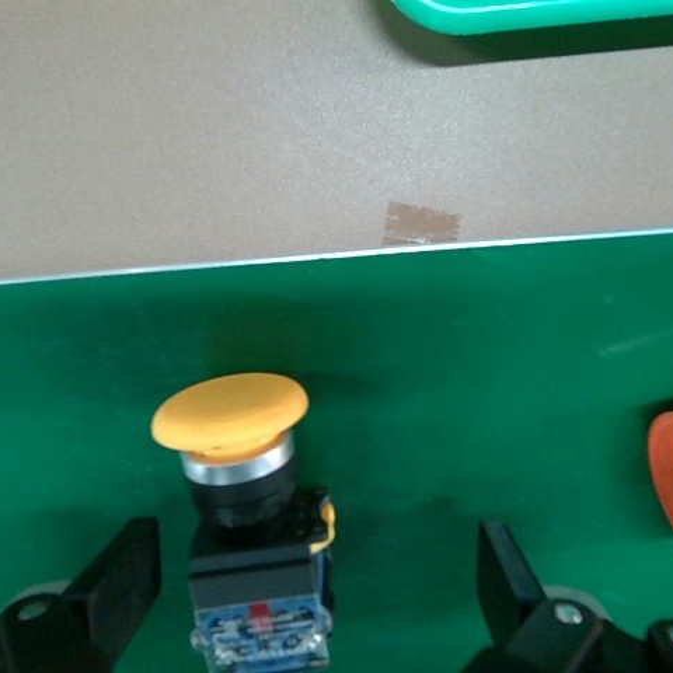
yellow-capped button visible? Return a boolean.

True

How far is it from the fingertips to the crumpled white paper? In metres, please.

There isn't a crumpled white paper in this view.

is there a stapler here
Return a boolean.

False

